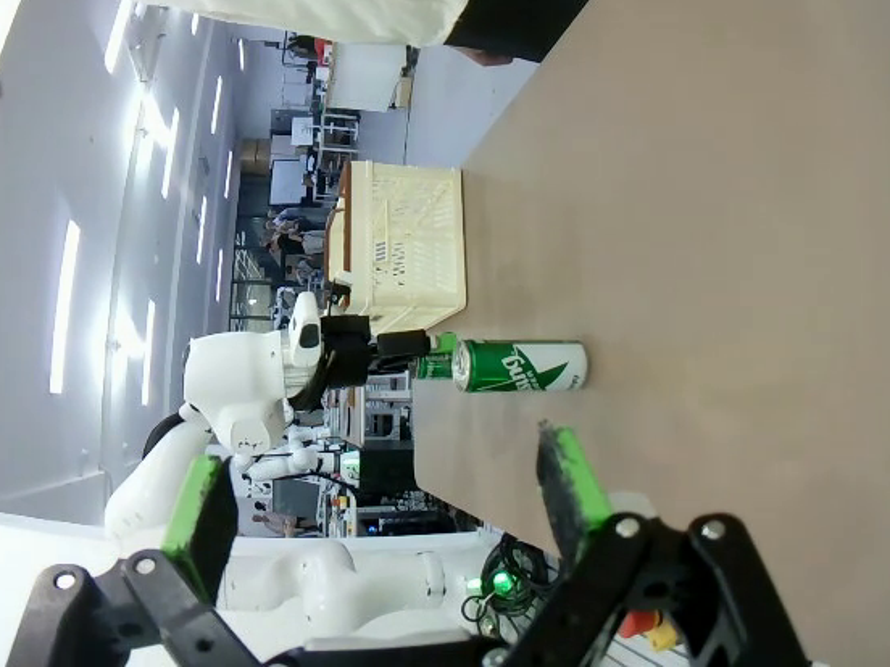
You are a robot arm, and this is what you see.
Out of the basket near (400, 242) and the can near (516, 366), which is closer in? The can
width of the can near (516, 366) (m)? About 0.049 m
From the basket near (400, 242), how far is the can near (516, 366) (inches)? About 17.3 in
